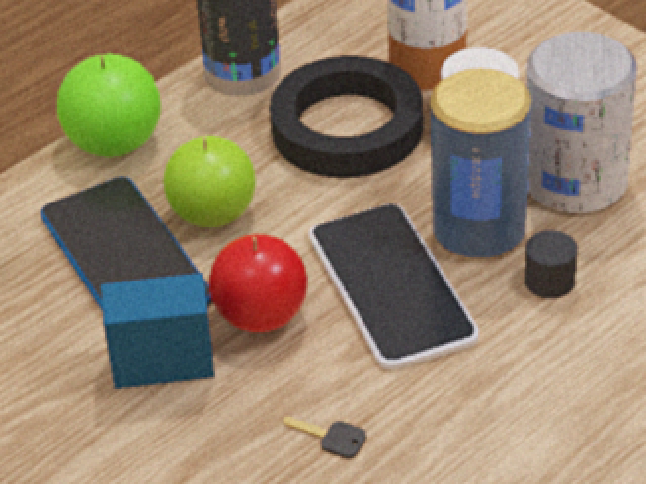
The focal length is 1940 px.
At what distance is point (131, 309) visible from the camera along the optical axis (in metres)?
1.237

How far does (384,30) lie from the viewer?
153.8 centimetres

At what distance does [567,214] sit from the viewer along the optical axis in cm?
137.4

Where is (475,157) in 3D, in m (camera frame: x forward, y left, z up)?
(1.276, -0.099, 0.056)

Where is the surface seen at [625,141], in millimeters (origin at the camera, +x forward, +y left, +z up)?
(1342, -207, 69)

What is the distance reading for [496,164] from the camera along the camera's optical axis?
4.206ft

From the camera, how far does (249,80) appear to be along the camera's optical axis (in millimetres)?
1477

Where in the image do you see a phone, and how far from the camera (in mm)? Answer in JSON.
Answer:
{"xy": [394, 287], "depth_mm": 1317}

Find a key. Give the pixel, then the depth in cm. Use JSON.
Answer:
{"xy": [334, 437], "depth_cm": 122.9}

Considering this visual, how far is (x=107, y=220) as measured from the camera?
1379mm

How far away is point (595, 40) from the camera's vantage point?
52.68 inches

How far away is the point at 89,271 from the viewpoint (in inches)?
52.82

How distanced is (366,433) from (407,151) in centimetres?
27.1
